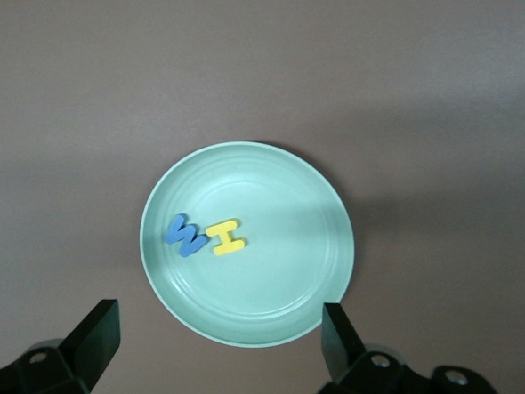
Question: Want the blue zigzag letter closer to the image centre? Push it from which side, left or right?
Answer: left

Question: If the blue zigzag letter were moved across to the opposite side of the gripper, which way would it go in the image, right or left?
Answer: right

